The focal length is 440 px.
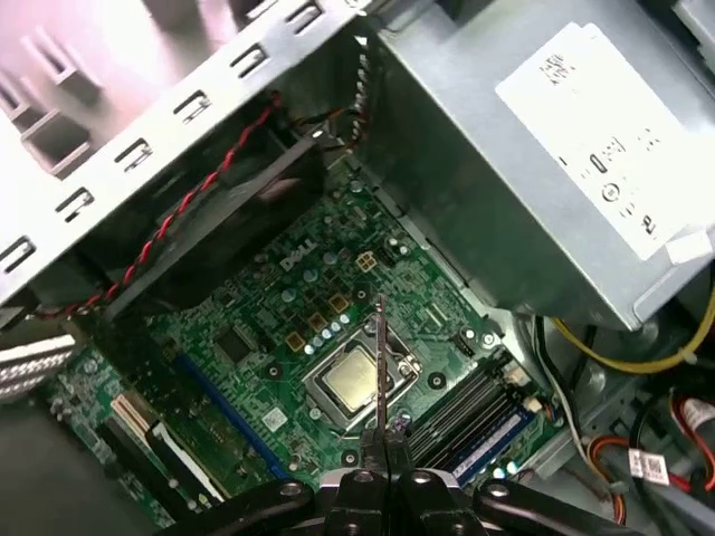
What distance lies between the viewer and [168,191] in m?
0.142

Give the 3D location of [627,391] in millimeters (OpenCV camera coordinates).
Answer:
(185, 80, 300)

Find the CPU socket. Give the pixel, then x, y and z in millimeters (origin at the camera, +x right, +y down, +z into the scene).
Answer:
(349, 381), at (-4, 68, 281)

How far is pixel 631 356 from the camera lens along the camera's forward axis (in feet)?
1.004

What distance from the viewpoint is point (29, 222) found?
12.6cm

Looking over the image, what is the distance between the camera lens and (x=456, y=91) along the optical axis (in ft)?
0.489

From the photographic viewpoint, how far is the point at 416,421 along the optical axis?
0.288 meters

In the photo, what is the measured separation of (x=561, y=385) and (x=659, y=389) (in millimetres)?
59

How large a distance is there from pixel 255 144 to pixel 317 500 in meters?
0.108

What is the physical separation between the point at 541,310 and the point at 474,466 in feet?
0.384

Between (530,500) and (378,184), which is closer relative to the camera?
(530,500)

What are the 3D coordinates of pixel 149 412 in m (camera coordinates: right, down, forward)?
(-0.127, 0.085, 0.270)

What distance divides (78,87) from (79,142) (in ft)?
0.150

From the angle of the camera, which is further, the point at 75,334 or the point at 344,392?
the point at 344,392

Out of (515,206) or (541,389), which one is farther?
(541,389)

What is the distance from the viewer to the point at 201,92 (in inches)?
5.09

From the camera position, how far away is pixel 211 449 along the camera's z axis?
227 millimetres

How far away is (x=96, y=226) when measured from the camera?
12.9 centimetres
